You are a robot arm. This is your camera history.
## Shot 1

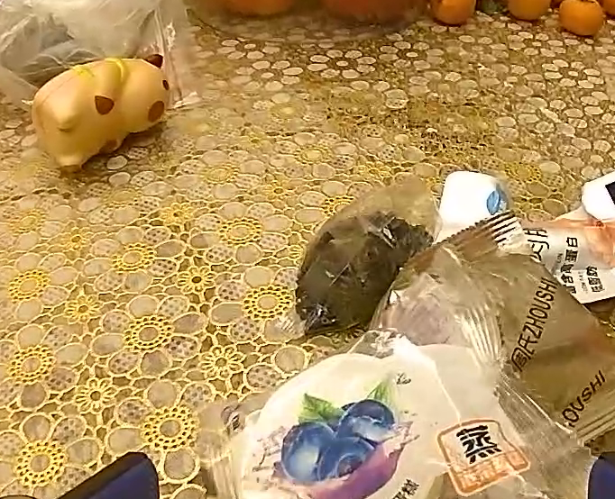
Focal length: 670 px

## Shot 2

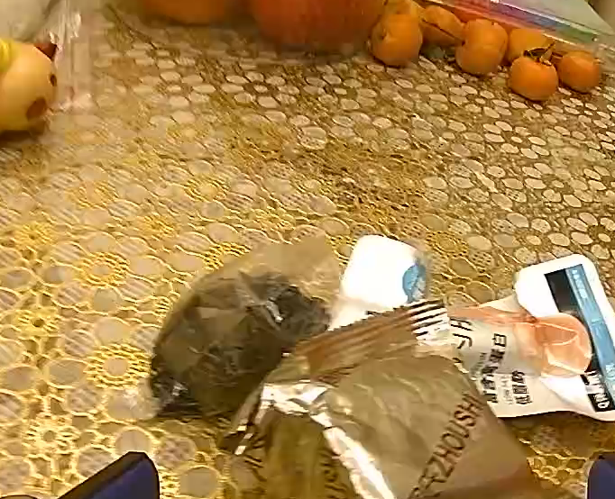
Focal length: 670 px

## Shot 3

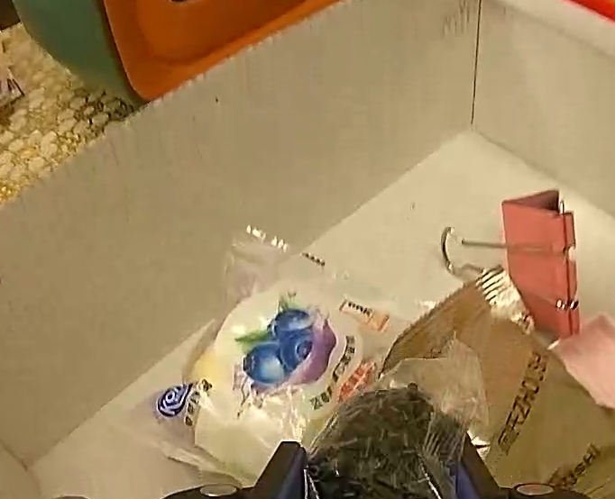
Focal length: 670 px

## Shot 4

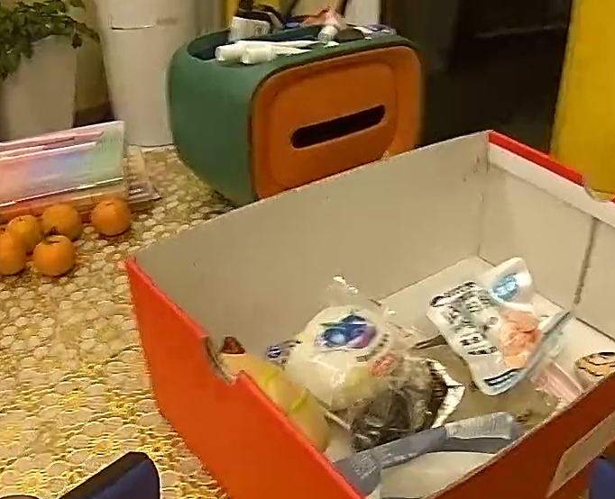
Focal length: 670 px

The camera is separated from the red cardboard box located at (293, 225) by 15.9 in.
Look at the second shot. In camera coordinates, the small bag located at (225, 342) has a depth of 7.2 in.
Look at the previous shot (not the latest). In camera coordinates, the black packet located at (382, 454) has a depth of 5.1 in.
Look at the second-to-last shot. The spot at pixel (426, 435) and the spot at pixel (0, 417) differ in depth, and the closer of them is the spot at pixel (426, 435).
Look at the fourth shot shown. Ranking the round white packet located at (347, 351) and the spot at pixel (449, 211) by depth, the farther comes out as the spot at pixel (449, 211).
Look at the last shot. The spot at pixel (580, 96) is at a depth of 24.3 in.
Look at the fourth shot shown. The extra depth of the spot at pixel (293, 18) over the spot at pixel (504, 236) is 4.8 in.
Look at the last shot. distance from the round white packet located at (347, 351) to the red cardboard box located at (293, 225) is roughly 3.3 in
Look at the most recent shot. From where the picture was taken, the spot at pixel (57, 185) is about 22.5 in away.
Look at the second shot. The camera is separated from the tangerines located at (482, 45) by 17.3 in.
